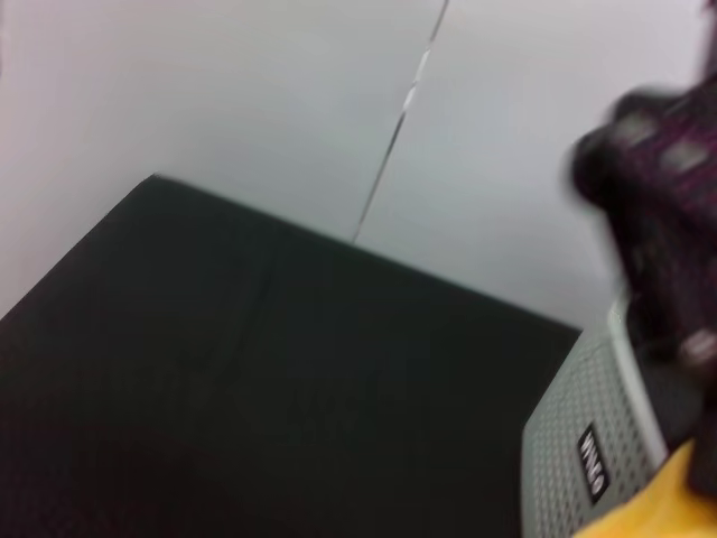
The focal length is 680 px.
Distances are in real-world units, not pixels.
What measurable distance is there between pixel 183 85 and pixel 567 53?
0.373 metres

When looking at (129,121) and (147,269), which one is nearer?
(147,269)

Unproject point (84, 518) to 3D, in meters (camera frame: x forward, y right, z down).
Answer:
(0.367, -0.151, 0.132)

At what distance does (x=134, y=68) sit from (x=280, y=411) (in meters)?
0.394

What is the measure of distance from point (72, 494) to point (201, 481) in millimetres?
72

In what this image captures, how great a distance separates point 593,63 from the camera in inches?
25.07

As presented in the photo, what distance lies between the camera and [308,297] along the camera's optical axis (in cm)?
62.0

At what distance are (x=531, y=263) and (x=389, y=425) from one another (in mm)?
306

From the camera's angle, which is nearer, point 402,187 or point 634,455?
point 634,455

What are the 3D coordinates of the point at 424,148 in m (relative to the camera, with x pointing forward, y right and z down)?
(0.695, 0.059, -0.126)

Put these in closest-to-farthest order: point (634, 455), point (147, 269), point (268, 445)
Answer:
point (634, 455) → point (268, 445) → point (147, 269)

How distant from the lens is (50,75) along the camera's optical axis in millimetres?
688

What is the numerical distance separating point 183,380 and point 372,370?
161 mm

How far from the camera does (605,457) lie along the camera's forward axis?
38.6 centimetres

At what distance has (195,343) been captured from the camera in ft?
1.684

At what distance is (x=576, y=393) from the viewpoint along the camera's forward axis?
465mm

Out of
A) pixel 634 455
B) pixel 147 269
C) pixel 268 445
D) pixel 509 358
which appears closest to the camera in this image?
pixel 634 455

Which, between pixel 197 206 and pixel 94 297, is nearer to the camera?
pixel 94 297

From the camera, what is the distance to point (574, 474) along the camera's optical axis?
41.8cm

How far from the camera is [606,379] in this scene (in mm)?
423

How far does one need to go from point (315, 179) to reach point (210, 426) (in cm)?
34.0

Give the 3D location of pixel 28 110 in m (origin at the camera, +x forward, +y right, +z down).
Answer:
(0.707, -0.348, -0.166)

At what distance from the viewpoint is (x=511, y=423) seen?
0.576 metres
